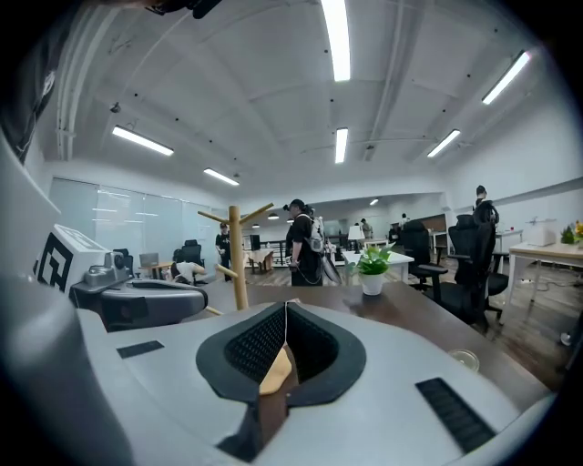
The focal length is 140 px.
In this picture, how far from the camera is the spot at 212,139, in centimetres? 282 centimetres
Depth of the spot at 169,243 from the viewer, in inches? 114 inches
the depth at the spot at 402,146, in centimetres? 291 centimetres
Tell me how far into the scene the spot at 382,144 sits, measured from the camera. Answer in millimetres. 2979 millimetres
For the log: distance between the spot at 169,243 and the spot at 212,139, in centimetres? 286 centimetres
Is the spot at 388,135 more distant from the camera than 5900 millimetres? no
